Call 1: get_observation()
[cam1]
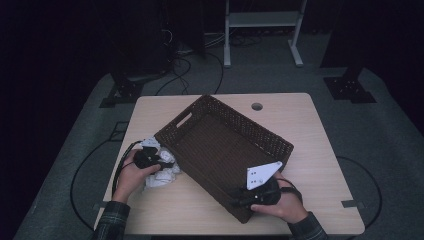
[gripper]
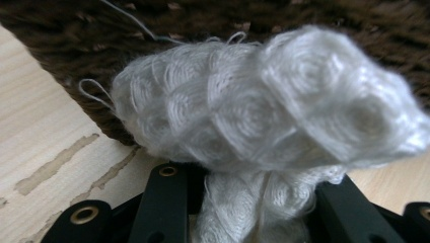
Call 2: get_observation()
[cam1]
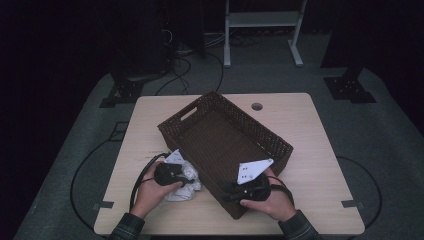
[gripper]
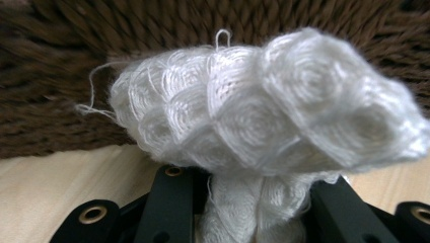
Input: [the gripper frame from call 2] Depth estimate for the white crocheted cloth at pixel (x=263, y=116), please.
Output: 5.1 centimeters
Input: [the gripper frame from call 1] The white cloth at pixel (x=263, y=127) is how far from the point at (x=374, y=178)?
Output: 13.6 centimeters
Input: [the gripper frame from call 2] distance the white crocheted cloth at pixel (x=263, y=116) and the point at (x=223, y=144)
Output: 1.2 centimeters
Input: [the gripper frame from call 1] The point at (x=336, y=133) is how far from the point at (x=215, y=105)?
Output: 2.8 centimeters
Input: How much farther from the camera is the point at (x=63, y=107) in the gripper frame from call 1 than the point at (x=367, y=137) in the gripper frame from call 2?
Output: 8.5 centimeters
